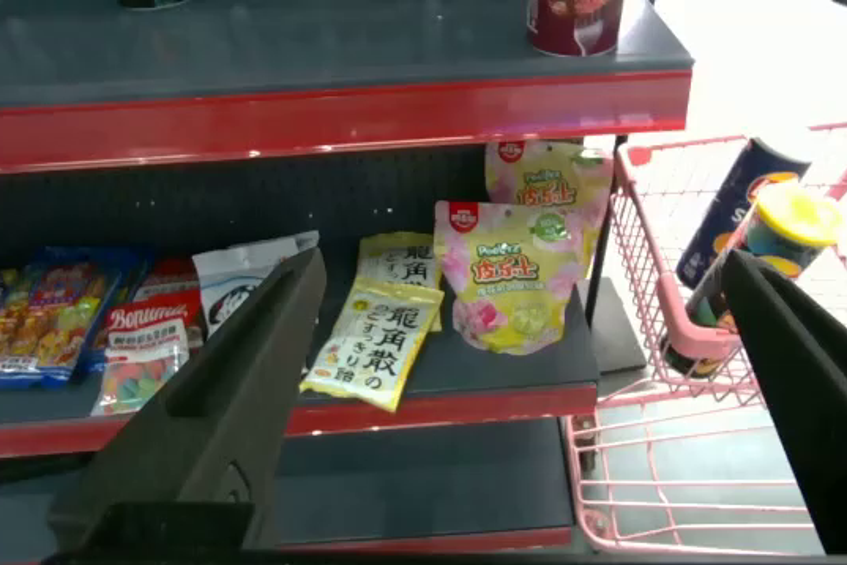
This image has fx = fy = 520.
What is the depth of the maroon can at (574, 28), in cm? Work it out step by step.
Actual span ~ 6.1 cm
Opposite edges: (529, 28), (619, 28)
Span in the image = 619 - 529 = 90 px
Distance = focal length * actual span / span in the image = 520 * 6.1 / 90 = 35.2 cm
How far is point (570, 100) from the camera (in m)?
0.35
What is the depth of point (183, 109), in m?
0.33
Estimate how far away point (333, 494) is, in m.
0.97
